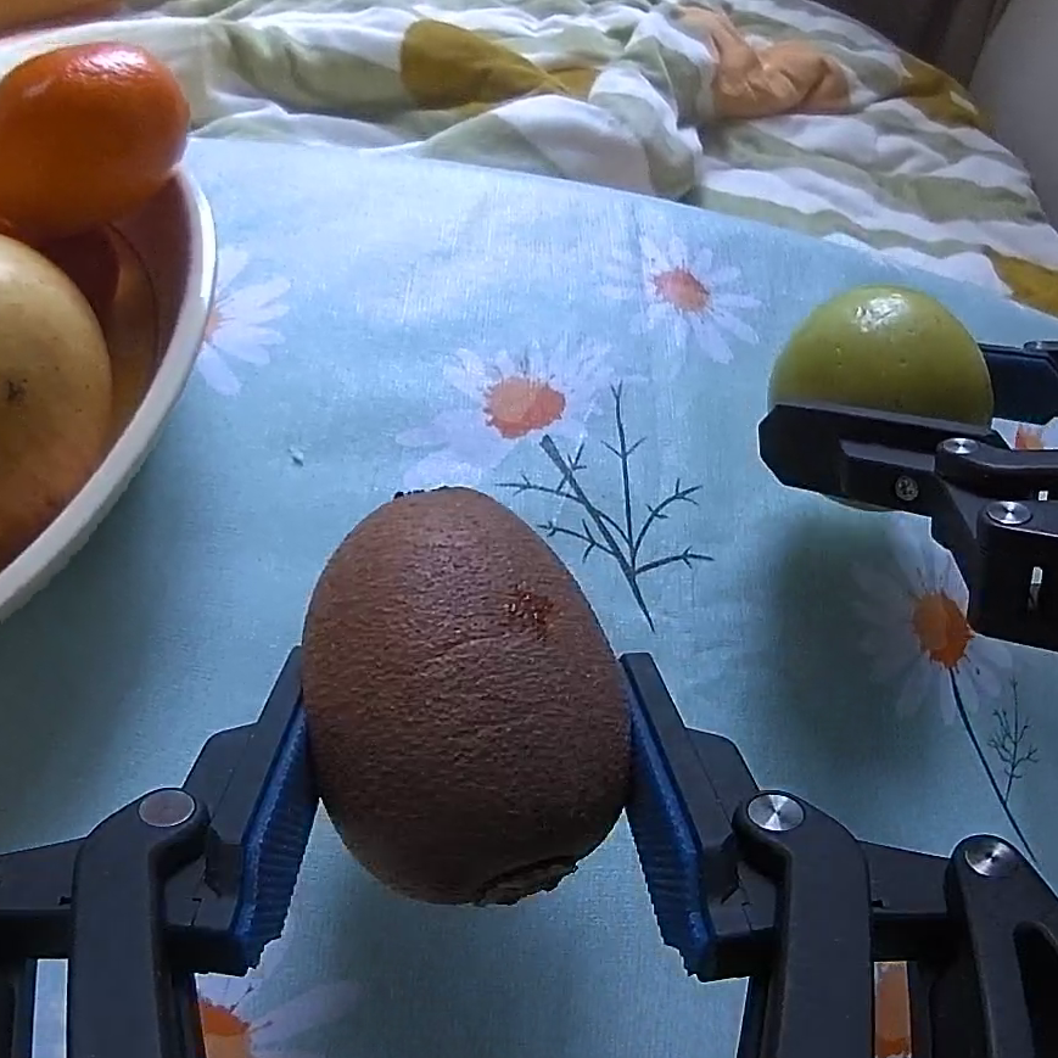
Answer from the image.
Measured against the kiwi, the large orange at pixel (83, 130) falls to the left in the image.
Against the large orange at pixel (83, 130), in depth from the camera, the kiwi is closer.
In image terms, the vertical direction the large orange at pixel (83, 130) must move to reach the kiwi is down.
